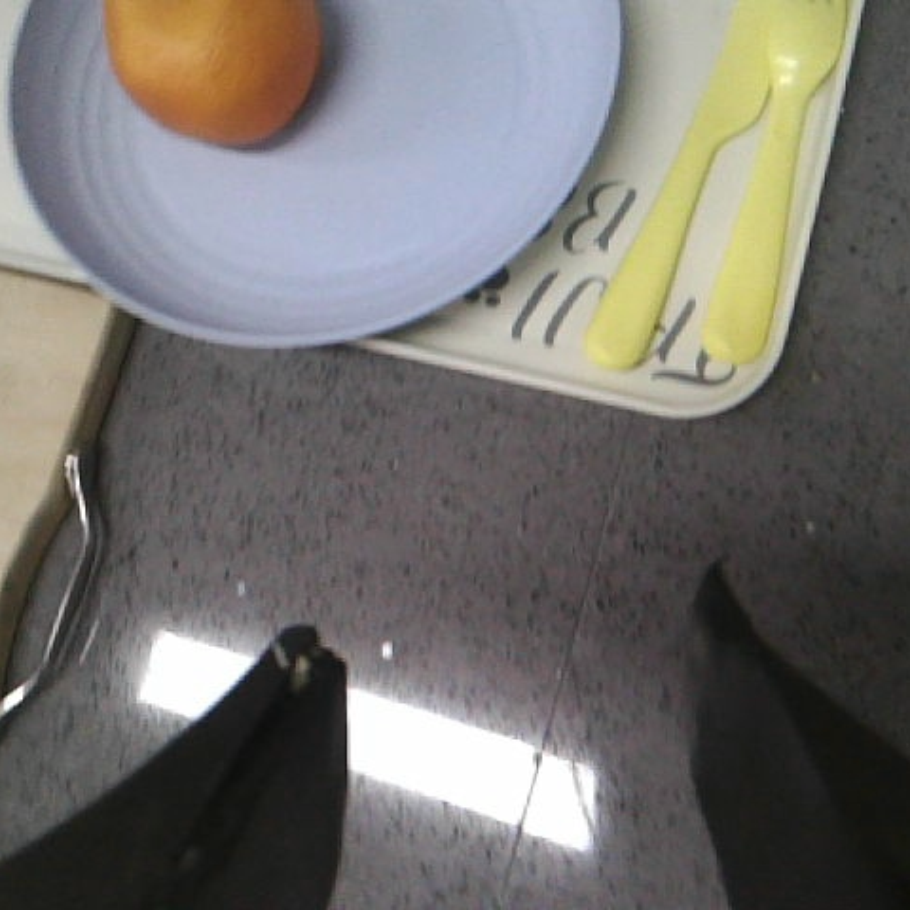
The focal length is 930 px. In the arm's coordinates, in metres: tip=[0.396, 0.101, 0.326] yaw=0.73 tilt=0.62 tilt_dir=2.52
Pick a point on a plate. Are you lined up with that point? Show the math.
Plate: pixel (448, 127)
Spot straight below the gripper: (607, 672)
Error right in the image ≈ -0.050 m
Error up in the image ≈ 0.202 m
Image right, in the arm's axes = (cos(yaw), sin(yaw)) = (cos(0.73), sin(0.73)) = (0.745, 0.667)
Image up, in the arm's axes = (-sin(yaw), cos(yaw)) = (-0.667, 0.745)
Move = error right × image right + error up × image up = -0.050 × (0.745, 0.667) + 0.202 × (-0.667, 0.745) = (-0.172, 0.117) m
Goal = tip + move = (0.396, 0.101) + (-0.172, 0.117) = (0.224, 0.218) m
Distance to move = √((-0.172)² + 0.117²) = 0.208 m
Lined up (within 0.02 m)? 0.208 ≥ 0.02, so no
